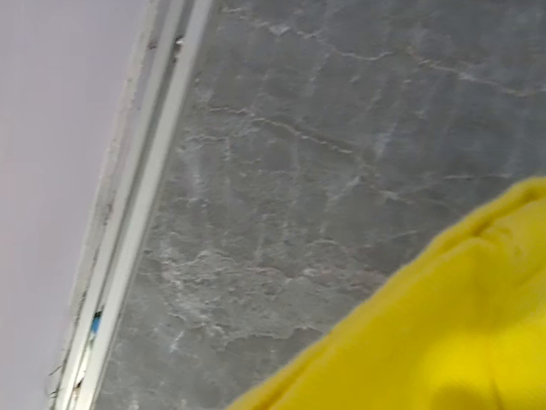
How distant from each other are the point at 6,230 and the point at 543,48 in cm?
23.6

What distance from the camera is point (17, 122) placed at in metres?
0.234

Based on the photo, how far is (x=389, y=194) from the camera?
0.623ft

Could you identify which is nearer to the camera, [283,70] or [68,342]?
[283,70]

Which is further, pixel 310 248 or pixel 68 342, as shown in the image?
pixel 68 342

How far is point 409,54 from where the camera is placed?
192 mm

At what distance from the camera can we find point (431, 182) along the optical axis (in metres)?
0.186

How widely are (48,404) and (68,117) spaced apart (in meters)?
0.185

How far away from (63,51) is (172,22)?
0.226 ft

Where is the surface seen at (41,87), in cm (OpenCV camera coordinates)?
(-11.5, -5.5, 24.1)

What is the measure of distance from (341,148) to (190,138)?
0.220ft

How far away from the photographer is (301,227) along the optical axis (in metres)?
0.202

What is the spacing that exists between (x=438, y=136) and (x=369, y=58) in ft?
0.118

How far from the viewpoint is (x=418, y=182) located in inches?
7.35

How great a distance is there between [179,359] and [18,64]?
0.150 metres

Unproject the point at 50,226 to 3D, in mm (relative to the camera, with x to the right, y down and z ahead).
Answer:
(-129, 11, 272)

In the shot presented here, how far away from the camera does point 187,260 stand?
0.724ft

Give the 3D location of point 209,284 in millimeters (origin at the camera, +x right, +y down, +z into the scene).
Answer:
(-28, 33, 215)

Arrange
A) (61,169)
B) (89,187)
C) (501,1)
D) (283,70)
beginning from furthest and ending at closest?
(89,187) > (61,169) > (283,70) > (501,1)

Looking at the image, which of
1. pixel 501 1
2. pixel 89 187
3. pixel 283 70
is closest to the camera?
pixel 501 1

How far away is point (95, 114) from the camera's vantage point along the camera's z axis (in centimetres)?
27.7

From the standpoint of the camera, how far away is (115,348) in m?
0.234

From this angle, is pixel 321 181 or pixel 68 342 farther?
pixel 68 342
